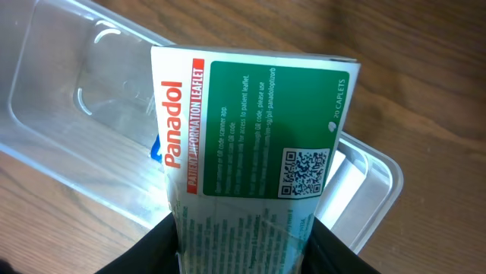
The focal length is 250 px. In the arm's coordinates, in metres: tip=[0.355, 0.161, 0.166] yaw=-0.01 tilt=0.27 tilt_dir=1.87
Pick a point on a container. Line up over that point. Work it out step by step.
Container: pixel (78, 122)
Where the gripper would land: (240, 226)
Error right in the image: about -0.209 m
Error up in the image: about 0.016 m
Image right, in the arm's axes = (cos(yaw), sin(yaw)) = (cos(-0.01), sin(-0.01)) = (1.000, -0.010)
Image up, in the arm's axes = (-sin(yaw), cos(yaw)) = (0.010, 1.000)
Move = error right * image right + error up * image up = -0.209 * (1.000, -0.010) + 0.016 * (0.010, 1.000) = (-0.209, 0.018) m
New position = tip + move = (0.355, 0.161) + (-0.209, 0.018) = (0.146, 0.179) m
Length of the move = sqrt((-0.209)^2 + 0.018^2) = 0.210 m
Lined up to begin with (within 0.02 m)? 0.210 >= 0.02, so no
